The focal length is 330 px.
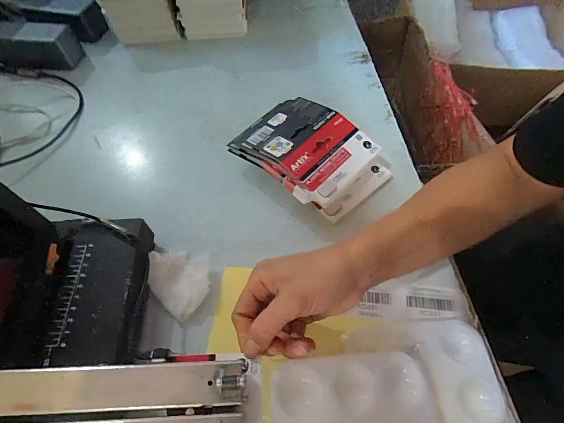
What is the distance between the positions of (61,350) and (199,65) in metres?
0.45

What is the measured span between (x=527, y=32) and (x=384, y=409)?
4.041 ft

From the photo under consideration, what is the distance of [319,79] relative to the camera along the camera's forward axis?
19.31 inches

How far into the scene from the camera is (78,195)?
400 mm

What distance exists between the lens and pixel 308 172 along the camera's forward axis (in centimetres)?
34.6

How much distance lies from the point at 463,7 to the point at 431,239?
3.366 feet

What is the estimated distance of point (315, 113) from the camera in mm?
386

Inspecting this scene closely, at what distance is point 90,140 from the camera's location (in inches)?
18.05

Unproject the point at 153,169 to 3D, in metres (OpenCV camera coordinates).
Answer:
(-0.165, -0.054, 0.420)

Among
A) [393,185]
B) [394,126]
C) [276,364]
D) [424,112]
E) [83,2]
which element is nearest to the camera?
[276,364]

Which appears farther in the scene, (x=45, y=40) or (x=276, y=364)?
(x=45, y=40)

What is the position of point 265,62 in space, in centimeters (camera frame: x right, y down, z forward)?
(-2.6, -24.3, 53.1)

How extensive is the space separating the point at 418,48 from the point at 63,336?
2.932 ft

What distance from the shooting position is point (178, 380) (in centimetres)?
20.7

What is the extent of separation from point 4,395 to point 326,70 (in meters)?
0.51

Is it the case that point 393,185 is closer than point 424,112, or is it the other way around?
point 393,185

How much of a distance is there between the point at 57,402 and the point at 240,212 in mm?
233

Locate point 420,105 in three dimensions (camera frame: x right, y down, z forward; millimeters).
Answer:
(314, -240, 741)

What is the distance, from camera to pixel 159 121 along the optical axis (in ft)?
1.53

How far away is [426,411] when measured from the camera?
243 millimetres

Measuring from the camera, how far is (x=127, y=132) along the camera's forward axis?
458 mm

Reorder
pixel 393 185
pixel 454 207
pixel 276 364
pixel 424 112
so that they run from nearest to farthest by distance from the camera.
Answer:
1. pixel 276 364
2. pixel 454 207
3. pixel 393 185
4. pixel 424 112
